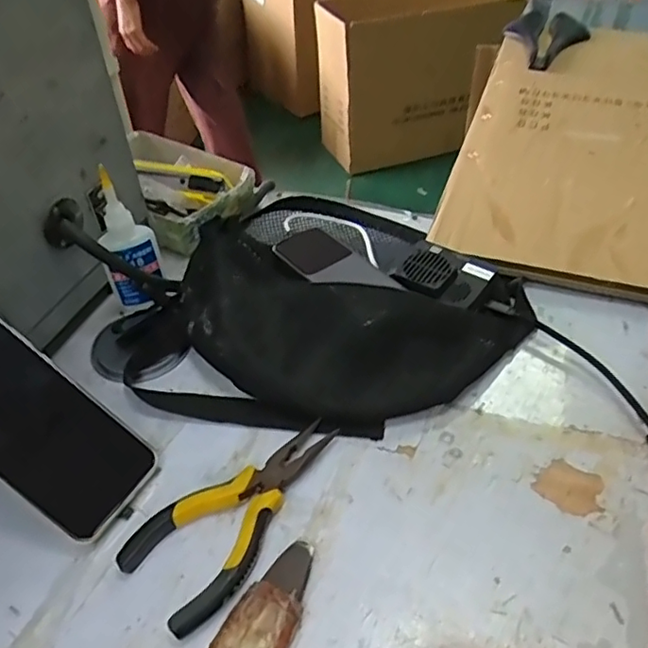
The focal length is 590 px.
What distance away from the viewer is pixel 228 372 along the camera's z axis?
1.470 ft

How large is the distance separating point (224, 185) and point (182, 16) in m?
1.283

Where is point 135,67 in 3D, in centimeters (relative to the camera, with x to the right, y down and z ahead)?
(-49.4, -67.3, 154.8)

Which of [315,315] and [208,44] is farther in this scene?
[208,44]

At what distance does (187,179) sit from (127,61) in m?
1.122

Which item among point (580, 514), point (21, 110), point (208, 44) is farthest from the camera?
point (208, 44)

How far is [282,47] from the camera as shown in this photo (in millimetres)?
2567

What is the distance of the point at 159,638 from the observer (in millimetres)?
330

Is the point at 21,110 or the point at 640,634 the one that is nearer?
the point at 640,634

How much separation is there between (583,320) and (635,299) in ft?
0.156

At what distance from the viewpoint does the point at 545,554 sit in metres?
0.358

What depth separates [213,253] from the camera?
457 millimetres

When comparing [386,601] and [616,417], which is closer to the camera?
[386,601]

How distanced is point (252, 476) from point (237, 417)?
6.2 cm

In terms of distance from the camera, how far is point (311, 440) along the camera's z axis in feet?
1.373

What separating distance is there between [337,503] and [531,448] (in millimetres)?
142

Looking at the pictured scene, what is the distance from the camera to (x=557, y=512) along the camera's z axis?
1.233ft

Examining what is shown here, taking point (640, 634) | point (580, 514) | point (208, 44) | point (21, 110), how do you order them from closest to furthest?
point (640, 634)
point (580, 514)
point (21, 110)
point (208, 44)

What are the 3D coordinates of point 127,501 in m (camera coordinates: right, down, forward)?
(-0.130, 0.118, 0.392)

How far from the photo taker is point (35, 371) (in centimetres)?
39.3

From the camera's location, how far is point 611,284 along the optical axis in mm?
508

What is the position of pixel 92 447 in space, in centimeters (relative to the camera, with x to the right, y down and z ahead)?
(-15.5, 8.2, 39.5)

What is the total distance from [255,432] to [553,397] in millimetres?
221
